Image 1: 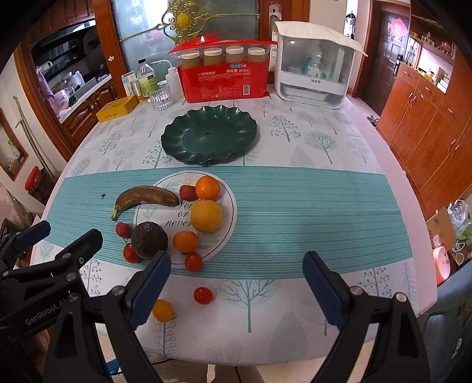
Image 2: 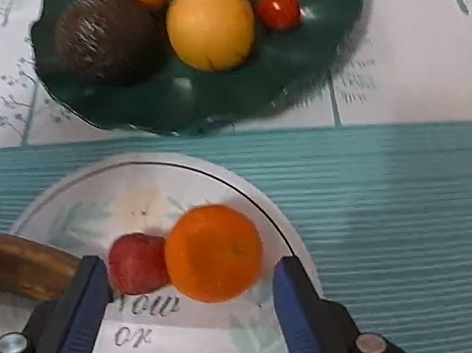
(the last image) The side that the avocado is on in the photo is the left.
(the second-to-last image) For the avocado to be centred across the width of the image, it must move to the right.
